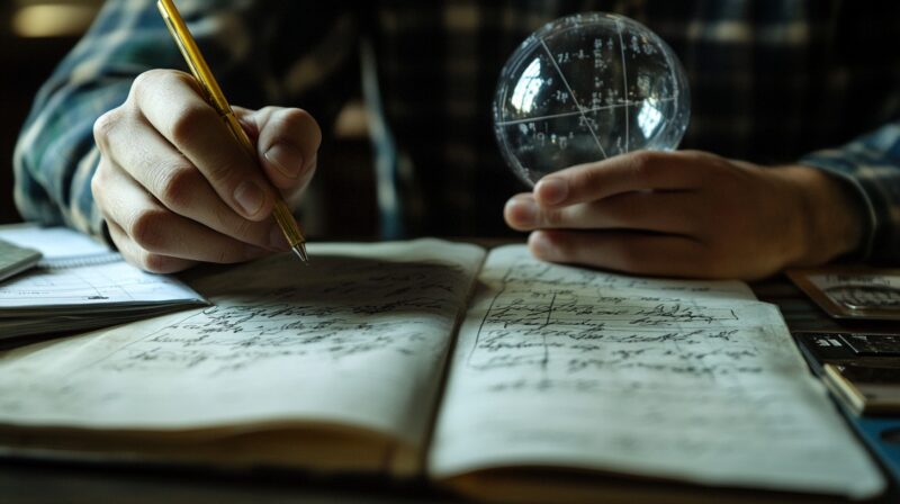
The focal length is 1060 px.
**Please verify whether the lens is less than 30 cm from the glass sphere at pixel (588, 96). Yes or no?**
No.

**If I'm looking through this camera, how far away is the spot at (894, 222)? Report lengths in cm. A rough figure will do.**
55 cm.

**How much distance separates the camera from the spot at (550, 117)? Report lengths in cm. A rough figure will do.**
48 cm.

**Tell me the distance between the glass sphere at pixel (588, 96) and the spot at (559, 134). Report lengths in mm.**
22 mm.

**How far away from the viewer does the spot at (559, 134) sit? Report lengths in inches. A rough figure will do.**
19 in.

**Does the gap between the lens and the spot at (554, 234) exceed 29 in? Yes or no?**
No.

